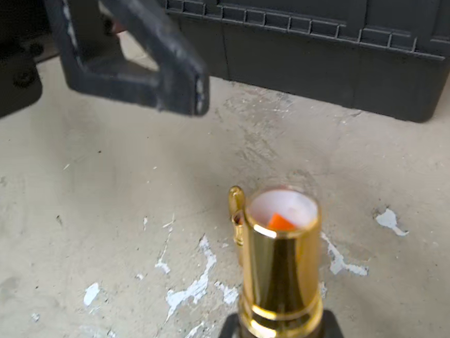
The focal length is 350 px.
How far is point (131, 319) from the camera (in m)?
0.279
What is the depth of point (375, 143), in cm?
41.6
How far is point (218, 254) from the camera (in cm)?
31.8
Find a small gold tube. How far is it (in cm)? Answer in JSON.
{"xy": [282, 306], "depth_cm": 7.3}
